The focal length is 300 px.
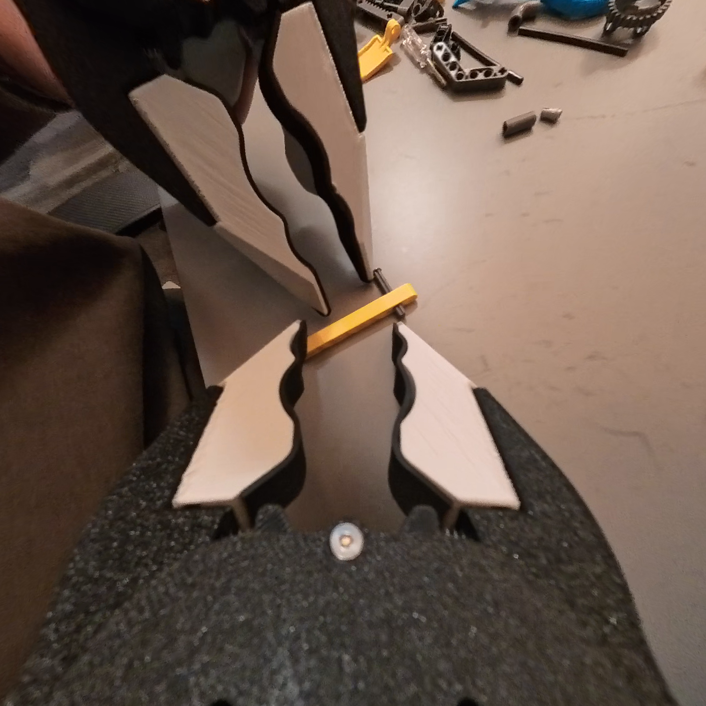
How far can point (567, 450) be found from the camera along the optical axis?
127mm

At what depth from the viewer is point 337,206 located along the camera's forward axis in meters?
0.135

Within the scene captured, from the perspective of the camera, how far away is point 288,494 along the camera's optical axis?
0.072 m

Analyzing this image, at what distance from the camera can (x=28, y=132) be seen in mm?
176

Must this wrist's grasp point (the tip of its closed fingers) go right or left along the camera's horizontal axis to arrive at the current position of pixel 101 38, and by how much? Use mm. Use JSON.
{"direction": "left", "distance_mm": 70}

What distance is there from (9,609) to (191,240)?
0.626 feet

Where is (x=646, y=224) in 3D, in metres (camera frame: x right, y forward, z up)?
(0.144, 0.145, 0.063)

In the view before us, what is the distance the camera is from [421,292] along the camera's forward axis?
16.0 centimetres

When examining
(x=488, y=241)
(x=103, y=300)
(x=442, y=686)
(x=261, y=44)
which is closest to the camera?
(x=442, y=686)

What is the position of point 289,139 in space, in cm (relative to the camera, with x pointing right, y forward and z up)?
(-3.1, 14.5, 10.4)

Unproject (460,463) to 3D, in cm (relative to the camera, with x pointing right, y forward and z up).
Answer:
(2.5, 7.0, -2.6)

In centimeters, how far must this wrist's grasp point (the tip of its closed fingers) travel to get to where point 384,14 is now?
23.5

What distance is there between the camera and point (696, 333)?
0.129 metres

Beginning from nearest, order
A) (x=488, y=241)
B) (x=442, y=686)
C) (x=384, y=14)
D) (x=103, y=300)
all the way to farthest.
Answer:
(x=442, y=686), (x=103, y=300), (x=488, y=241), (x=384, y=14)

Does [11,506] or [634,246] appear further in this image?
[634,246]

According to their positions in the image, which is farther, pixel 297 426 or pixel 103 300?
pixel 103 300

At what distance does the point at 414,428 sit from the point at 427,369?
0.092 ft

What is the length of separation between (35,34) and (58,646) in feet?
0.450

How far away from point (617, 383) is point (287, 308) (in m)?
0.165

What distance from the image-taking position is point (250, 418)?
81 millimetres

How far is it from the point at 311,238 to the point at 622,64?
206mm

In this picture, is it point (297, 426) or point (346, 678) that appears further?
point (297, 426)

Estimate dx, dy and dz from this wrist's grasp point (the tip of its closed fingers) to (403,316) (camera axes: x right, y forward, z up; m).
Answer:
(0.026, 0.003, 0.005)

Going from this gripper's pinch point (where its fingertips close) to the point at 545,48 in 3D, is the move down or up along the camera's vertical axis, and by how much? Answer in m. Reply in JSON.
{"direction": "up", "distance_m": 0.176}

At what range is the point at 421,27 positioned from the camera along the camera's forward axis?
0.207 meters

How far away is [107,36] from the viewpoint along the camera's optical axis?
8.3 centimetres

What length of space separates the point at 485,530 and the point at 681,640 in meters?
0.122
